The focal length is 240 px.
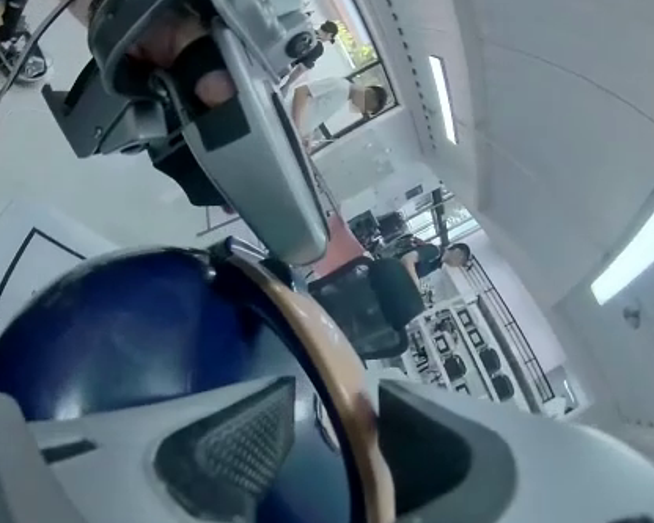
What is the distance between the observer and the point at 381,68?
322.6 centimetres

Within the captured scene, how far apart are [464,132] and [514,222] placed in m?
1.36

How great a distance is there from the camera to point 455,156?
3.31m

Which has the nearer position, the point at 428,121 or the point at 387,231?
the point at 428,121

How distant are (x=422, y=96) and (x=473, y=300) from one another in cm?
335.3

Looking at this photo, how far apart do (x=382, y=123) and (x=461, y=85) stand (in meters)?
1.86

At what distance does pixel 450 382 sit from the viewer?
232.9 centimetres

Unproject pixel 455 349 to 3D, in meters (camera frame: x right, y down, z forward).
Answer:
(1.521, 1.056, 2.510)

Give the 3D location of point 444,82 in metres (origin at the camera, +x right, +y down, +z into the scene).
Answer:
(1.208, -1.903, 1.991)

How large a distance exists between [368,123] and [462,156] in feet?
5.61

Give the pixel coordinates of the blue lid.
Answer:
(117, 338)

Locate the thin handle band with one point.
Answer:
(319,338)

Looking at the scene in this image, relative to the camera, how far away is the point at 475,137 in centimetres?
233.1

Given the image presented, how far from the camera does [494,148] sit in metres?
2.28

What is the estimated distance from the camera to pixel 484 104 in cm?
197.9

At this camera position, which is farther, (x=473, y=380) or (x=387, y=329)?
(x=473, y=380)

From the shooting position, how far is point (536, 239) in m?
2.25

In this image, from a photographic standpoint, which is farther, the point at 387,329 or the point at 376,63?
the point at 376,63

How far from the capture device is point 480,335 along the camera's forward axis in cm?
240.7
